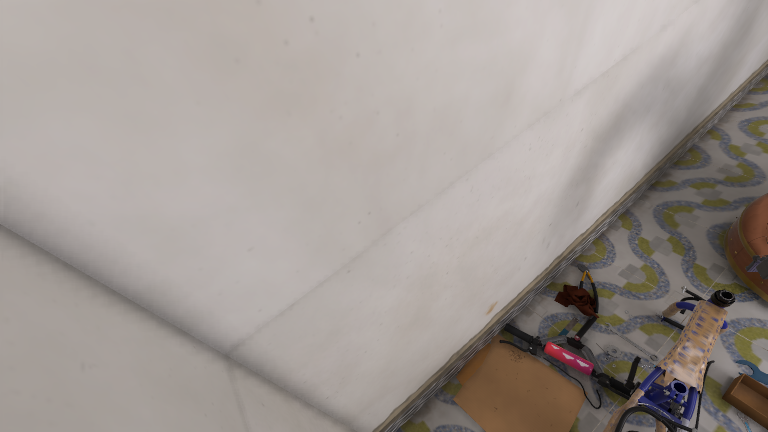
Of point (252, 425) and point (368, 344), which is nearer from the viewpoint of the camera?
point (252, 425)

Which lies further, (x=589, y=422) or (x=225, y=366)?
(x=589, y=422)

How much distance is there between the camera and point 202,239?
0.36m

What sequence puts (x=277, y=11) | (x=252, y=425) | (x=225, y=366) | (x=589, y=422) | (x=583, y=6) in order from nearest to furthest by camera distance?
(x=277, y=11), (x=252, y=425), (x=225, y=366), (x=583, y=6), (x=589, y=422)

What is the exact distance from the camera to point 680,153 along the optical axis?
5.154 ft

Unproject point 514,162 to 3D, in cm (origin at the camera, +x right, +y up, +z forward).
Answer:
(28.2, 11.6, 68.3)

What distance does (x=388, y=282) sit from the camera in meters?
0.63

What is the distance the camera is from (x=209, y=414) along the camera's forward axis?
1.115 feet

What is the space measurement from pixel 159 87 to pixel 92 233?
0.15 meters

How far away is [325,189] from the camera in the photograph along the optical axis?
0.43 meters

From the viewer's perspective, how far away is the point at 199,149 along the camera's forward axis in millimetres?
312

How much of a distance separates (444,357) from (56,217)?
1.04m

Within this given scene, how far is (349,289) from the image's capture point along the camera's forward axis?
56.6 centimetres

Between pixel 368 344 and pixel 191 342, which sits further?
pixel 368 344

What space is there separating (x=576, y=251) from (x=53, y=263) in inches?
60.54

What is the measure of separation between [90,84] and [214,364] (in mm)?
349

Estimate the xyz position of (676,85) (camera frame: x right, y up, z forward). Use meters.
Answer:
(0.976, 0.436, 1.052)

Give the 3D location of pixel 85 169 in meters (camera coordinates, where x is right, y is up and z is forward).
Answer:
(-0.254, 0.040, 0.269)

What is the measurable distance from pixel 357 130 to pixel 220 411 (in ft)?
1.22

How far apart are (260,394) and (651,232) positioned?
1.64 meters

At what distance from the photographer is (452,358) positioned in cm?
111.6

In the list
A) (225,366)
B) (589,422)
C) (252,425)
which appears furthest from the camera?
(589,422)

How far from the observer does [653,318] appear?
3.805ft
